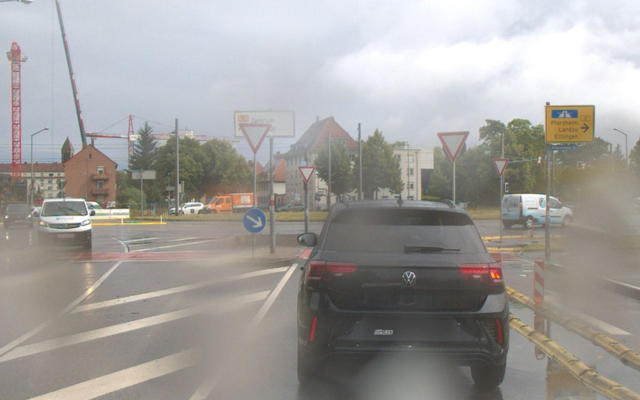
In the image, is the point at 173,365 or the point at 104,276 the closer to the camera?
the point at 173,365

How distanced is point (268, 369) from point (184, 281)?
9.32m

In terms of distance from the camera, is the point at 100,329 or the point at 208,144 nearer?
the point at 100,329

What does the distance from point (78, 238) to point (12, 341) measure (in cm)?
2001

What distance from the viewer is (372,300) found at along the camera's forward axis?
5666 mm

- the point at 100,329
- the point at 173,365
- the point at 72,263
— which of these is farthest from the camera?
the point at 72,263

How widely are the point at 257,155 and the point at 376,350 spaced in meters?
13.1

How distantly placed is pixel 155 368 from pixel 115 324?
3.24 meters

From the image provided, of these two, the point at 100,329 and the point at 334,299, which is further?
the point at 100,329

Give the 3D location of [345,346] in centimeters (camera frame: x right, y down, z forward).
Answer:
(20, 107, 564)

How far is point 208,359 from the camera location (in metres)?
7.28

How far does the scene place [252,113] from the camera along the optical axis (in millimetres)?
22318

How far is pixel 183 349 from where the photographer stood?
7813mm

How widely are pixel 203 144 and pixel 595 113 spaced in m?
11.9

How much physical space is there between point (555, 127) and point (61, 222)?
59.2 feet

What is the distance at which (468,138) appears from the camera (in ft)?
59.0

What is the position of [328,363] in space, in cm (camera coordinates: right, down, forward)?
(6, 120, 561)

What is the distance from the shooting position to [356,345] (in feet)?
18.5

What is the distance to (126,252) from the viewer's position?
25.9 meters

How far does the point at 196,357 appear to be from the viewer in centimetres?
729

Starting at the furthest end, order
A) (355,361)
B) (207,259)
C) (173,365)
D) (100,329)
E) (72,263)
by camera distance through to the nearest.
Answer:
1. (72,263)
2. (207,259)
3. (100,329)
4. (173,365)
5. (355,361)

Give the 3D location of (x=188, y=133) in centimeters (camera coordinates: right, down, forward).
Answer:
(-389, -188, 2199)

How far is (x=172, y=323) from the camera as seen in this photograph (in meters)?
9.59
